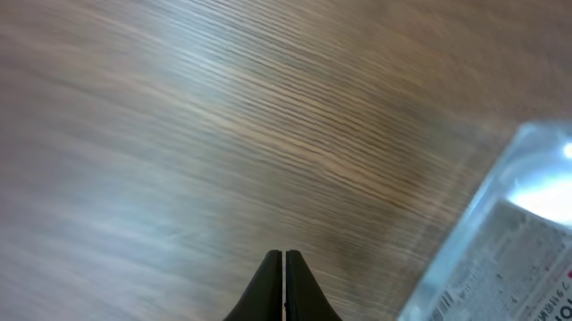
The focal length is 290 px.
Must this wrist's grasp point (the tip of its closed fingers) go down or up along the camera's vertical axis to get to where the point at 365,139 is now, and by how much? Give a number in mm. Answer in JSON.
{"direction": "up", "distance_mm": 46}

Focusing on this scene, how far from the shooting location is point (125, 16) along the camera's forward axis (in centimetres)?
15.5

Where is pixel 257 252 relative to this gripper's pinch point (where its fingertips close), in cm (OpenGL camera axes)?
(-1.7, -2.2, -8.2)

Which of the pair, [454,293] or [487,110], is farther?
[454,293]

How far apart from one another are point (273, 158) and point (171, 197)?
6.7 cm

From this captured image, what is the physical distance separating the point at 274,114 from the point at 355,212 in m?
0.073

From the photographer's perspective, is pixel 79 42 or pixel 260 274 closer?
pixel 260 274

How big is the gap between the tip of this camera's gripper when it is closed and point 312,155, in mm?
78

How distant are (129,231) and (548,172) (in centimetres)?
24.4

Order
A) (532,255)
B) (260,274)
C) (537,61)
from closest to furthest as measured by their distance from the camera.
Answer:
1. (260,274)
2. (537,61)
3. (532,255)

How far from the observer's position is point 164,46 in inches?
6.15

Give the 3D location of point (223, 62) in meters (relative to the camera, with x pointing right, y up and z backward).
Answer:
(-0.034, 0.053, -0.156)

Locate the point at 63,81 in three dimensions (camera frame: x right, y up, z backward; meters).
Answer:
(-0.128, 0.046, -0.164)

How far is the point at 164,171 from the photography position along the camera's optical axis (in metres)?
0.171

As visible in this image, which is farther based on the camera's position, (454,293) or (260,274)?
(454,293)

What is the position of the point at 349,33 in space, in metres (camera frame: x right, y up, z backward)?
(0.032, 0.066, -0.149)

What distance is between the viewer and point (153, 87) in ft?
0.529

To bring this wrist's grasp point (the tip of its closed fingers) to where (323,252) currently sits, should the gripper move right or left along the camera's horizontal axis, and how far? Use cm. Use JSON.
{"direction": "right", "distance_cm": 2.2}

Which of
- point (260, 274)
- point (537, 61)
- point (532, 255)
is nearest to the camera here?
point (260, 274)

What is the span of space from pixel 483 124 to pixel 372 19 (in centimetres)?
8.1

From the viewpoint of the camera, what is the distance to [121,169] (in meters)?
0.172

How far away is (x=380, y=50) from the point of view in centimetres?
14.9

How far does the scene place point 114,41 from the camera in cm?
15.7

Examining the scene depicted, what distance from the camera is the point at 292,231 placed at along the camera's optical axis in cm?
17.3

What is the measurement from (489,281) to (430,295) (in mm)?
35

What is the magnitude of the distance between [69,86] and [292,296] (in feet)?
0.580

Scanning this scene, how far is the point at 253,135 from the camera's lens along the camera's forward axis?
163mm
